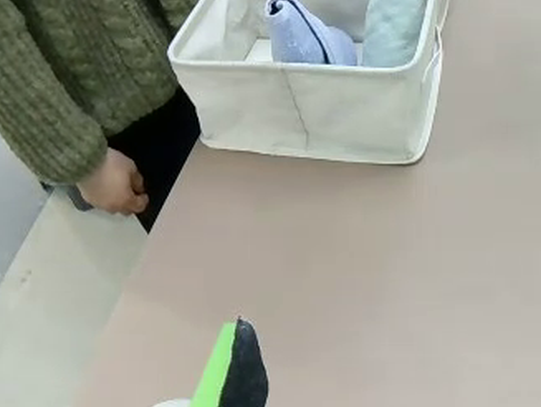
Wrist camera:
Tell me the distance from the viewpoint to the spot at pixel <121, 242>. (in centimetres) 182.0 cm
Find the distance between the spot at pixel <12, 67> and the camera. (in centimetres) 57.2 cm
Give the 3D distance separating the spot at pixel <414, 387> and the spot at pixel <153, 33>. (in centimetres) 51.0 cm
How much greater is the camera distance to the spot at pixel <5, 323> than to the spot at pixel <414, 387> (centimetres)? 121.6 cm
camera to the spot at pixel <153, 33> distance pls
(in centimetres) 72.1 cm
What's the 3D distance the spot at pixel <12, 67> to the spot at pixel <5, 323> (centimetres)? 138.3 cm
